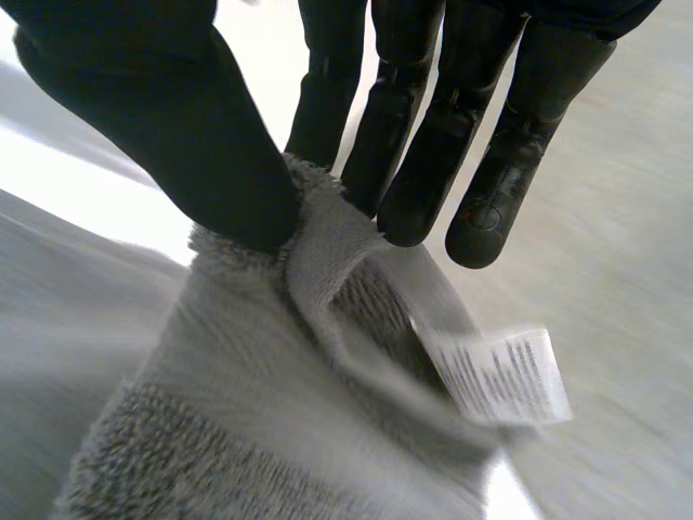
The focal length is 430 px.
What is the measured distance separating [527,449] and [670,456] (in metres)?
0.150

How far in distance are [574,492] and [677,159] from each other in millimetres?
429

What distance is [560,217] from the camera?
0.601 metres

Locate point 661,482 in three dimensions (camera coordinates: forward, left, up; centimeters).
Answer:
(46.0, -34.6, -24.6)

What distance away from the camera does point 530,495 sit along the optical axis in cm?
53.1

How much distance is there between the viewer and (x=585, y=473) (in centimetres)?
50.2

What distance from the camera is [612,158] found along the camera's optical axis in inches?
22.80

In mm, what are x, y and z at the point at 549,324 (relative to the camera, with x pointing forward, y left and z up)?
(572, -279, -92)

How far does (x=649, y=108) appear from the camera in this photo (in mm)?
567

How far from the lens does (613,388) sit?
509 mm

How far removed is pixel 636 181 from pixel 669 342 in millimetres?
209

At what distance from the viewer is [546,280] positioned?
59.1 centimetres

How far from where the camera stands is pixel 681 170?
20.67 inches

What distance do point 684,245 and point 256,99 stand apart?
2.230 ft

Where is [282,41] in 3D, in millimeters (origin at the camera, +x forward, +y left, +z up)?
(737, 105, 373)

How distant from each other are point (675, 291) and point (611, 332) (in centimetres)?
8.3

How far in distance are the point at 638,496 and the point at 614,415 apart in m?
0.084

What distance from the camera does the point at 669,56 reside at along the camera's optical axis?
1.865 feet
